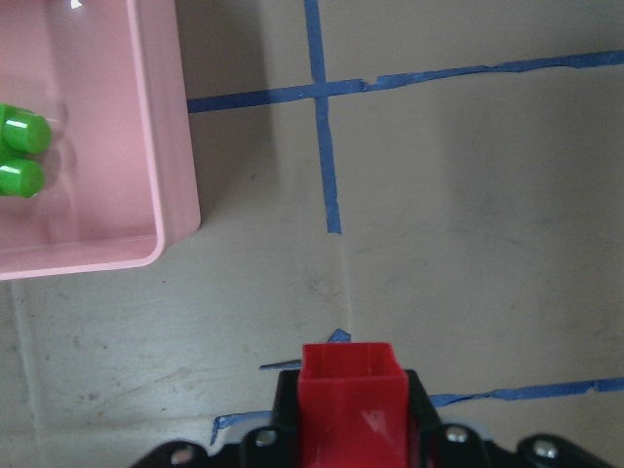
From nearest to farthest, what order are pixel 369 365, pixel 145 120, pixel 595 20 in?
1. pixel 369 365
2. pixel 145 120
3. pixel 595 20

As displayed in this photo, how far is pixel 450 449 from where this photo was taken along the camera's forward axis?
0.348 feet

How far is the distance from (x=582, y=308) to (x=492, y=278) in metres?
0.071

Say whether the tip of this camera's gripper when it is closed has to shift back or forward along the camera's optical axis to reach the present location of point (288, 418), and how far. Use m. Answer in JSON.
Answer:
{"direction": "back", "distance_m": 0.036}

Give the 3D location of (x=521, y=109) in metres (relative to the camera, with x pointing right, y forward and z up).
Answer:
(0.146, 0.322, 0.087)

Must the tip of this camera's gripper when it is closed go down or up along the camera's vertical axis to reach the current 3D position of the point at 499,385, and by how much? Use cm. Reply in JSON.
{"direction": "down", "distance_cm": 5.7}

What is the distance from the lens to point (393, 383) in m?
0.125

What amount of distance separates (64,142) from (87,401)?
7.84 inches

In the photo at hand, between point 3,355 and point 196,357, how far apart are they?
0.153 meters

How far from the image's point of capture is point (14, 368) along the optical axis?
0.350 metres

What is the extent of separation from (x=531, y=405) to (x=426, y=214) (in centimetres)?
16.6

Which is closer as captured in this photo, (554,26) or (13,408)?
(554,26)

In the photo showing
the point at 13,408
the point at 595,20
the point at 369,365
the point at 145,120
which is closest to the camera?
the point at 369,365

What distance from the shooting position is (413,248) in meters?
0.332

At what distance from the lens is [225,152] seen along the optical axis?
0.331 m

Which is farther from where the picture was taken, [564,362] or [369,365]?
[564,362]

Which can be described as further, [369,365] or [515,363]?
[515,363]

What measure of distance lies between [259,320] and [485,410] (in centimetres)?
18.4

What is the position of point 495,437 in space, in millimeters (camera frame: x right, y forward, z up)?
(135, 342, -157)

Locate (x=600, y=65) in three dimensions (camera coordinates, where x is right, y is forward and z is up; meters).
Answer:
(0.201, 0.318, 0.118)

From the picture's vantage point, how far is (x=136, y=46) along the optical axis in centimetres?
22.7

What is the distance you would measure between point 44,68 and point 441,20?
28.9 cm

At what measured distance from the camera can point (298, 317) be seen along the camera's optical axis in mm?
340

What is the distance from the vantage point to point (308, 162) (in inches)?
12.98

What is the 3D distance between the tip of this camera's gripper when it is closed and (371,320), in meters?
0.181

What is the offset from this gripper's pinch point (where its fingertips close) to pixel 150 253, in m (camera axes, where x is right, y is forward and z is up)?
(-0.104, 0.091, 0.048)

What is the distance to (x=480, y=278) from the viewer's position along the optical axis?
33.3 cm
